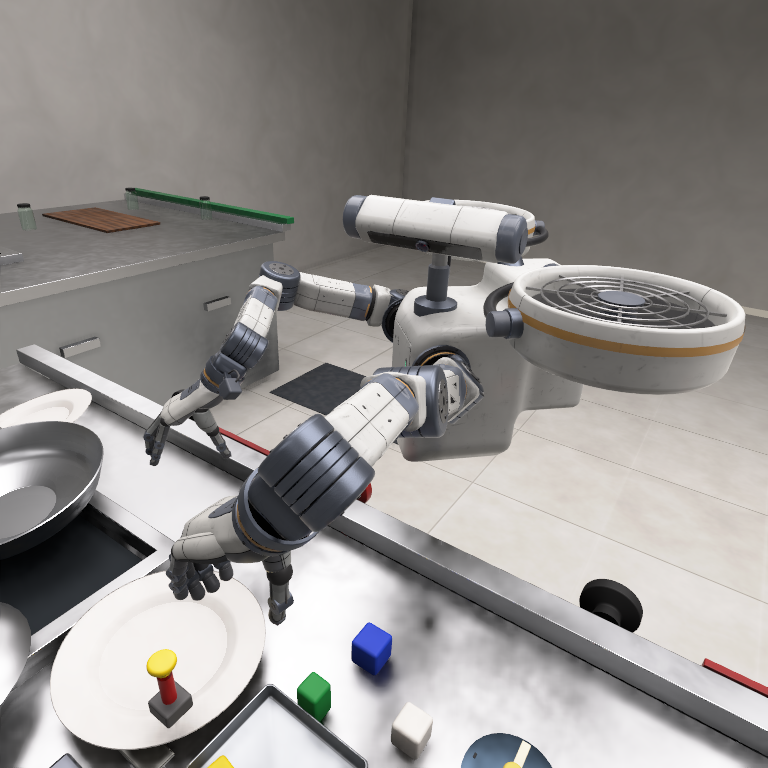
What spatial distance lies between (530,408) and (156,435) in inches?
26.05

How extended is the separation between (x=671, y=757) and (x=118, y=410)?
1.21 m

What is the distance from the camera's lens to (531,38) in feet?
17.97

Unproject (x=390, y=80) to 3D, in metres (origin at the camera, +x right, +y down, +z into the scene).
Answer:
(0.072, -3.385, 6.062)

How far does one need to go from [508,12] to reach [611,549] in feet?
18.11

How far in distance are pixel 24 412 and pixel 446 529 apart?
1.64 metres

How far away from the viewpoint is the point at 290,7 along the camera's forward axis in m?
4.65

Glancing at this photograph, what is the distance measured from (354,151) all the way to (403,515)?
4.70 meters

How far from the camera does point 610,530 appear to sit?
7.750ft

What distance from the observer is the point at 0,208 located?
329.6 cm

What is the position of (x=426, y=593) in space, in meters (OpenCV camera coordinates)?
(0.066, 0.327, 0.848)

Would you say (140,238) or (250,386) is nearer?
(140,238)

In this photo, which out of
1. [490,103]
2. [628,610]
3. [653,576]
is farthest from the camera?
[490,103]

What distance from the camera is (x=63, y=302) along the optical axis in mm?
2238

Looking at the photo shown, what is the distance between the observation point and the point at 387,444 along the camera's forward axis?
0.42 m

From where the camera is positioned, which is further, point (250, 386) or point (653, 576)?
point (250, 386)

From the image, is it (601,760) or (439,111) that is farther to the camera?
(439,111)

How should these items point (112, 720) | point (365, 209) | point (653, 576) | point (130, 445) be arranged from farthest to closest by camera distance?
point (653, 576), point (130, 445), point (365, 209), point (112, 720)

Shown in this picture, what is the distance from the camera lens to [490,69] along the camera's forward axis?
228.31 inches

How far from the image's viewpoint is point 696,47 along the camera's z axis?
15.705ft

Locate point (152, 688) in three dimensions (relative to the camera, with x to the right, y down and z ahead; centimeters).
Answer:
(-28.6, 37.6, 67.2)

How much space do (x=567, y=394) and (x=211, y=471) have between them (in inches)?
28.12

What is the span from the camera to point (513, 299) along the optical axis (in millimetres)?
718
